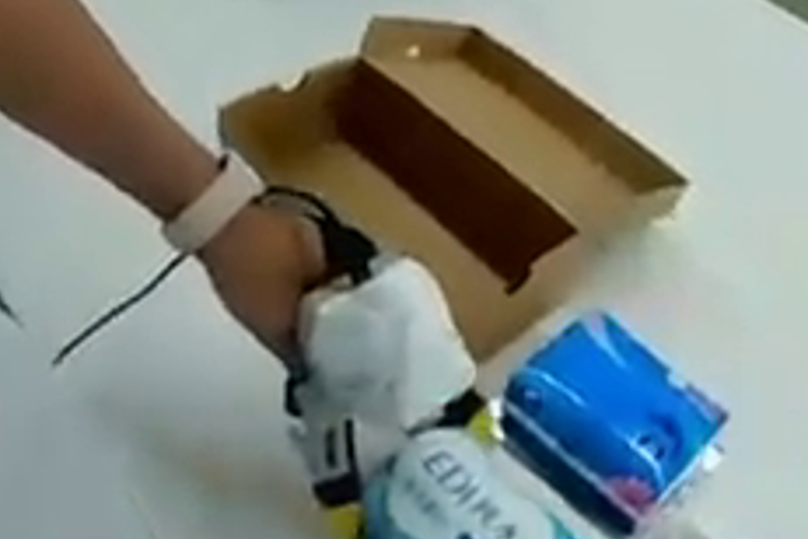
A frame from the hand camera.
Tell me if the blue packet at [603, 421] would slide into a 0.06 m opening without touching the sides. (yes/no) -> No
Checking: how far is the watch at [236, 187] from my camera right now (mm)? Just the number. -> 376
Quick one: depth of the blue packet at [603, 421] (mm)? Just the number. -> 497
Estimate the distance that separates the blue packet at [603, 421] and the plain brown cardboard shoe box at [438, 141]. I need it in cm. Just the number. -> 29.1
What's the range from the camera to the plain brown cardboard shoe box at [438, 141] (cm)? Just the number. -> 64.6
